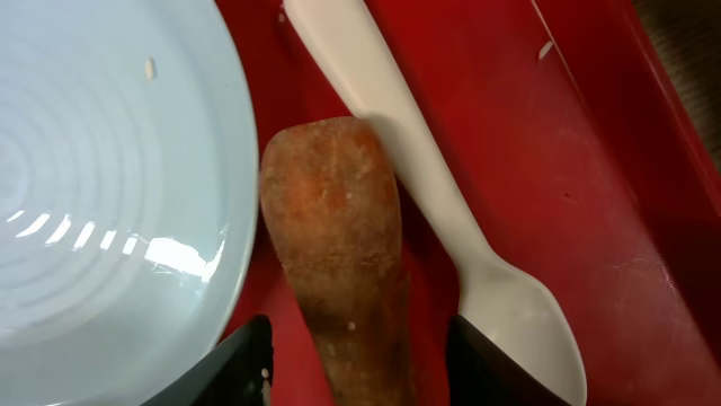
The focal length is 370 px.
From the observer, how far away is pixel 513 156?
121mm

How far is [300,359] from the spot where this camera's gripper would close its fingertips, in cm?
4.0

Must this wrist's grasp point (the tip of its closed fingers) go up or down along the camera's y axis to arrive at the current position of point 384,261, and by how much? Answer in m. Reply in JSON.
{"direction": "up", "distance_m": 0.020}

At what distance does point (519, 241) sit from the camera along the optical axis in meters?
0.123

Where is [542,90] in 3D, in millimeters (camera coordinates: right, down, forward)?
(59, -37, 119)

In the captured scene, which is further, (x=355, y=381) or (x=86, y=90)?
(x=86, y=90)

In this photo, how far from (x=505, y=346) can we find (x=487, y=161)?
5.9cm

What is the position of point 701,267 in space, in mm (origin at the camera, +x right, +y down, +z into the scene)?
(110, 21, 117)

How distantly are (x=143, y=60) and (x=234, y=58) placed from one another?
0.097ft

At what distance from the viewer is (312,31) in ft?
0.355

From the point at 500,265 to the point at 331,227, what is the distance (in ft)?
0.199

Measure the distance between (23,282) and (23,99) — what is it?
0.059 metres

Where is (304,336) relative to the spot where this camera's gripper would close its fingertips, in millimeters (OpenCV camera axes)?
(-18, 11, 29)

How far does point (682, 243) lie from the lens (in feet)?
0.387

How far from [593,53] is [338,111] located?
0.081 meters

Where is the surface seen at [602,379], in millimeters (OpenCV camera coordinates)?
(85, 62, 127)

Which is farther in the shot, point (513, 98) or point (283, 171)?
point (513, 98)

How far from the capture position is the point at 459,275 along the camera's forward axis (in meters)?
0.114

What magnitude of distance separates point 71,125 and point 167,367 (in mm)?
84

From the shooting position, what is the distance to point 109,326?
0.121 m

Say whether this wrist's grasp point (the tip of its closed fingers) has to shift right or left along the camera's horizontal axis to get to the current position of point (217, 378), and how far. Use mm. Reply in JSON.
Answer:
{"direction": "left", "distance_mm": 24}

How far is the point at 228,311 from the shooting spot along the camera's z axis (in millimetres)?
117

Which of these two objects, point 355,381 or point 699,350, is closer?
point 355,381

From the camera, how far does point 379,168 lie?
0.279 ft

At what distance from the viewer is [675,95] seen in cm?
10.6
